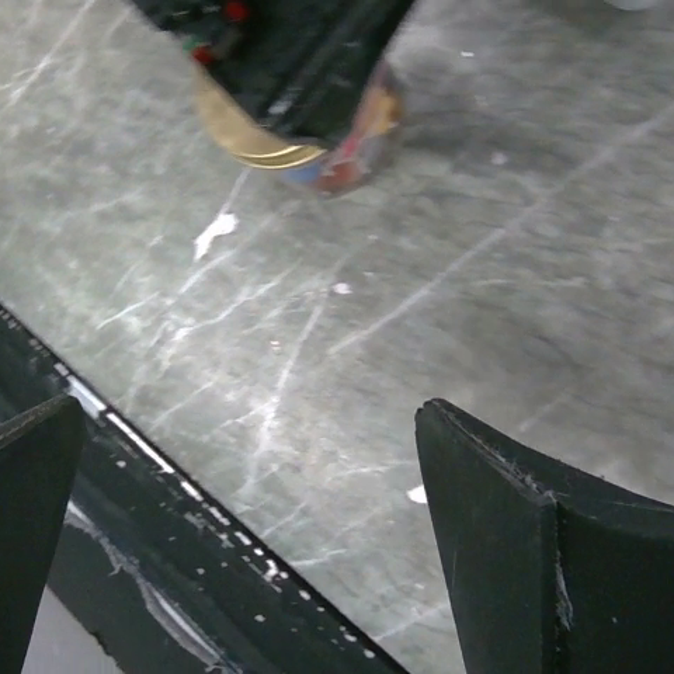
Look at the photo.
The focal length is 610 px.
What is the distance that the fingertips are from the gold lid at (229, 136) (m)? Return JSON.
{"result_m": 0.153}
